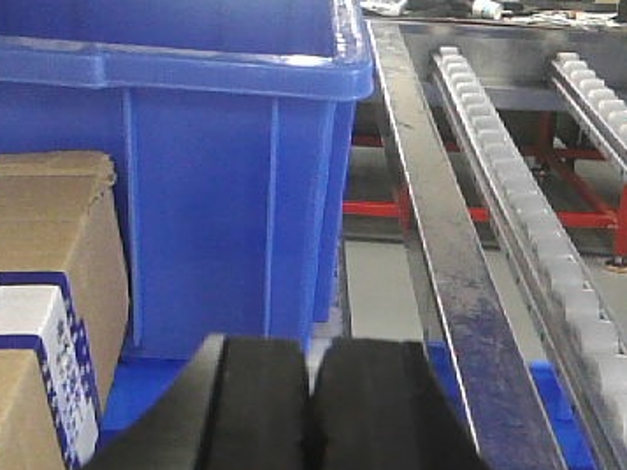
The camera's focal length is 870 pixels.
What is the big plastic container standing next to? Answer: The blue container stands next to a metal rail, with cardboard boxes on its other side.
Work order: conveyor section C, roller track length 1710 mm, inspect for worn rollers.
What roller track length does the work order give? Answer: 1710 mm
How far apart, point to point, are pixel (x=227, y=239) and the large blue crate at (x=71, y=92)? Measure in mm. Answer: 100
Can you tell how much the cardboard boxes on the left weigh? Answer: No, I can't tell from the photo.
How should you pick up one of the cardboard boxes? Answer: Grip it gently by opposite sides so the cardboard doesn't get crushed.
